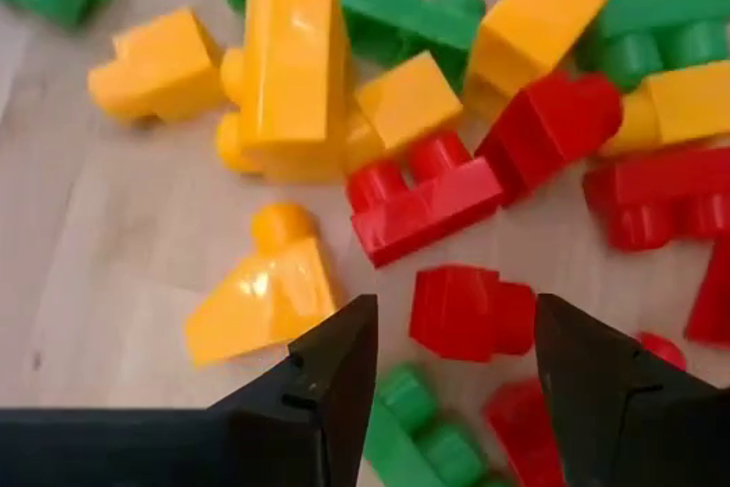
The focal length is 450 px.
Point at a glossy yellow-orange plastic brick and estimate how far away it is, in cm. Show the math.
Pixel: (160, 81)
Opposite edges: (95, 101), (218, 48)
Size in the image = √((218 − 95)² + (101 − 48)²) = 134 px
Real size ≈ 5.9 cm
Distance from the camera = focal length × real size ÷ size in the image = 450 × 5.9 ÷ 134 = 19.8 cm
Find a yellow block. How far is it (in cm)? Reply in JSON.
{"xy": [274, 299], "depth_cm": 18.0}
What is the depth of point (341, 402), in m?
0.072
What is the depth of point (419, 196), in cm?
18.3
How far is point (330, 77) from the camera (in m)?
0.162
